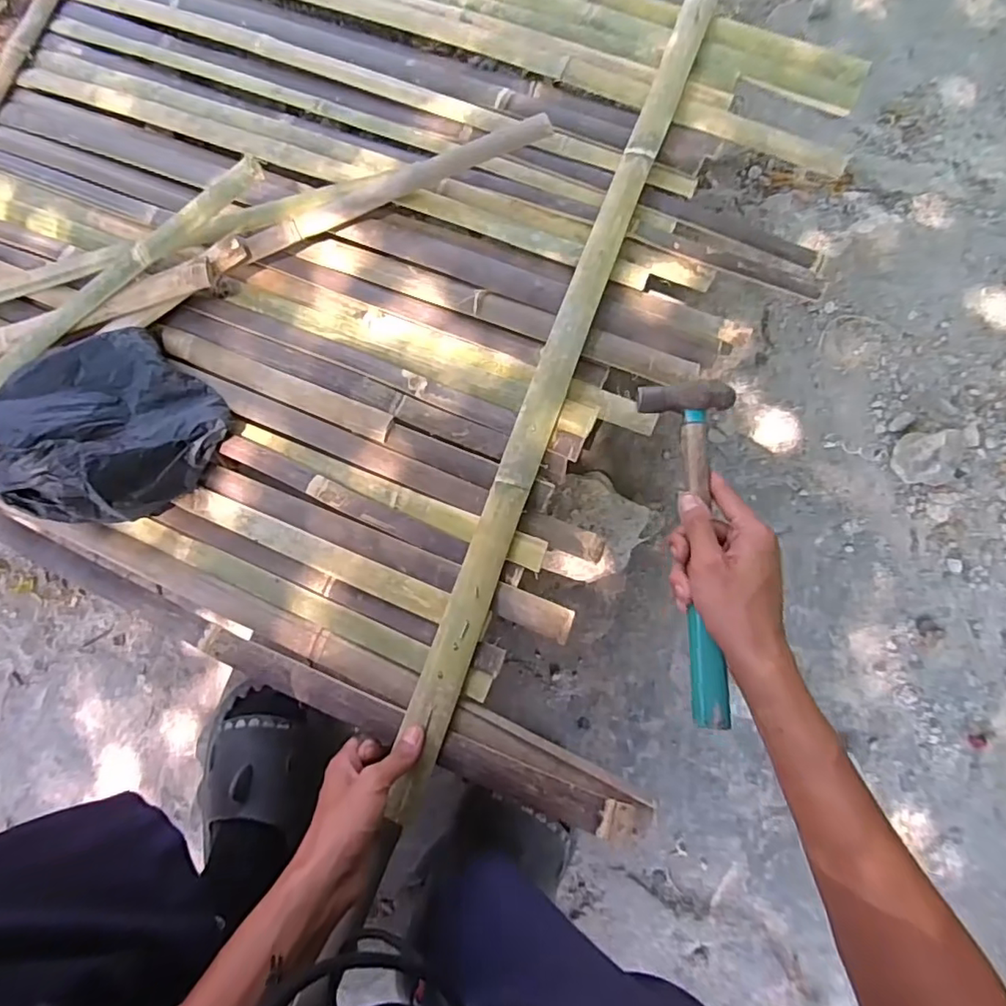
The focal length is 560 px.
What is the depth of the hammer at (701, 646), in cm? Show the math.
Opposite edges: (701, 378), (701, 727)
Real size across the view: about 28.9 cm
Size in the image = 727 - 378 = 349 px
Depth = focal length * real size / size in the image = 560 * 28.9 / 349 = 46.4 cm
